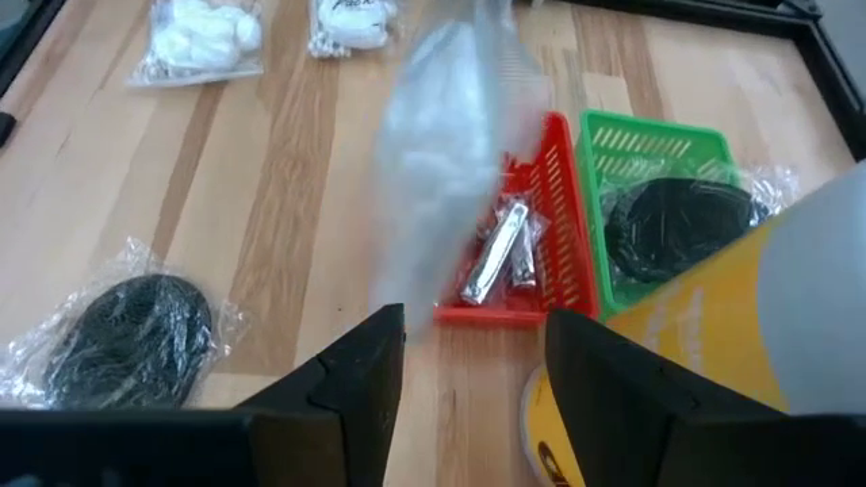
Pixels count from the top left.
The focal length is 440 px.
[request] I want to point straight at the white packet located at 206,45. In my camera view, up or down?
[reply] up
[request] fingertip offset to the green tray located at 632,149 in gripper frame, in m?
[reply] 0.142 meters to the right; 0.007 meters up; 0.245 meters forward
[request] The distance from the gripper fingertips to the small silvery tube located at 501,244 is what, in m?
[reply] 0.189 meters
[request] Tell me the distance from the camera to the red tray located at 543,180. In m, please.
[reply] 0.321 meters
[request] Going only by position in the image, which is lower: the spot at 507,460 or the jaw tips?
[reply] the spot at 507,460
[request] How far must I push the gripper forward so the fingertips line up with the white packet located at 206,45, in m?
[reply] 0.273 meters
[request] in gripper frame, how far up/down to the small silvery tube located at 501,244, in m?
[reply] 0.047 meters down
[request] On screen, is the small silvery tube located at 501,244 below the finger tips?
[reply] no
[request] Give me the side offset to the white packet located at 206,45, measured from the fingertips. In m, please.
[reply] 0.188 meters to the left
